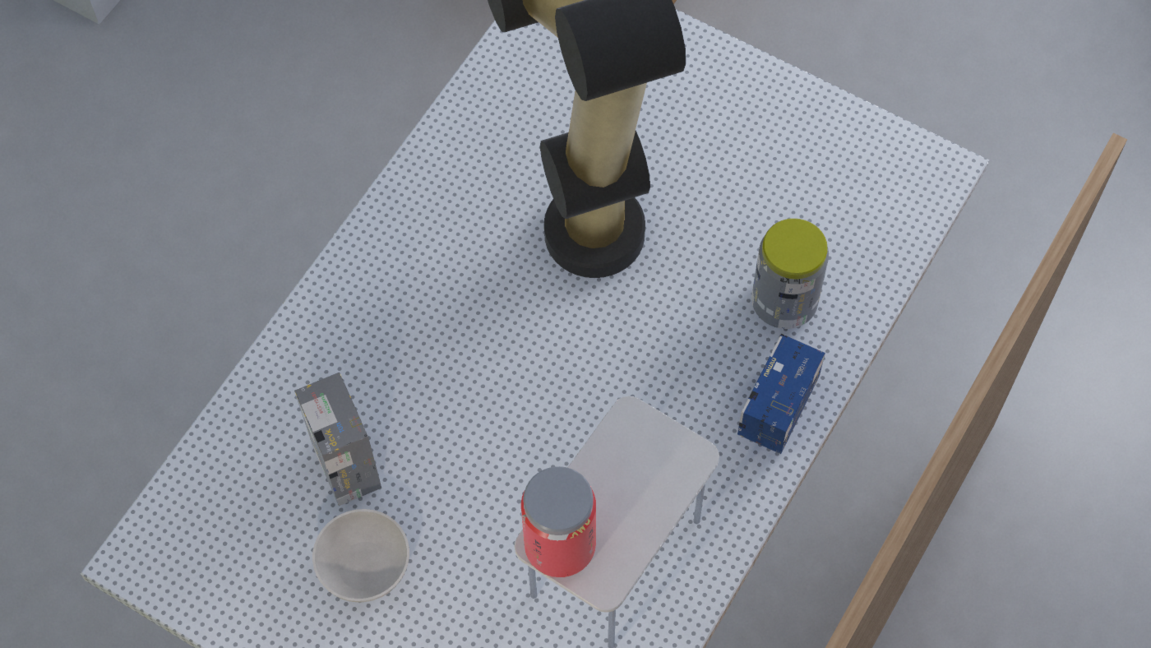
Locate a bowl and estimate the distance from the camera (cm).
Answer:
(361, 555), 242.1 cm

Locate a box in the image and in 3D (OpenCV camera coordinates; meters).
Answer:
(780, 393), at (0.260, 0.088, 2.442)

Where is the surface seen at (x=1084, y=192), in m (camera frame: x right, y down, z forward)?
(0.649, -0.167, 2.460)

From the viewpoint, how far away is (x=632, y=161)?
2.424 meters

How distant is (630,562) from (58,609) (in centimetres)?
135.4

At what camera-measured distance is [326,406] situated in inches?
91.87

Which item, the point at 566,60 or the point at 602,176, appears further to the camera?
the point at 602,176

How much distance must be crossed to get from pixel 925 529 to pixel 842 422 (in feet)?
2.061

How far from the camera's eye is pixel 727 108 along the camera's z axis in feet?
8.919

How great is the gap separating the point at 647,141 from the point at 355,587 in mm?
752

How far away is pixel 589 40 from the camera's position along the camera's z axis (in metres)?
2.033

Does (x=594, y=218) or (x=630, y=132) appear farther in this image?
(x=594, y=218)

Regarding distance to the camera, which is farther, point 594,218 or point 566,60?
point 594,218

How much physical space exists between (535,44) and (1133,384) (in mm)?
1286

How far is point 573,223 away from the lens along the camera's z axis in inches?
100.16

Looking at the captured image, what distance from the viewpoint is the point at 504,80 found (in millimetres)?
2742

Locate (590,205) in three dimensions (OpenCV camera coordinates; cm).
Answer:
(1.9, -14.9, 244.4)

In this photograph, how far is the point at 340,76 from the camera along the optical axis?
11.988 ft

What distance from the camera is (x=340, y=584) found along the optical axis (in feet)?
7.868
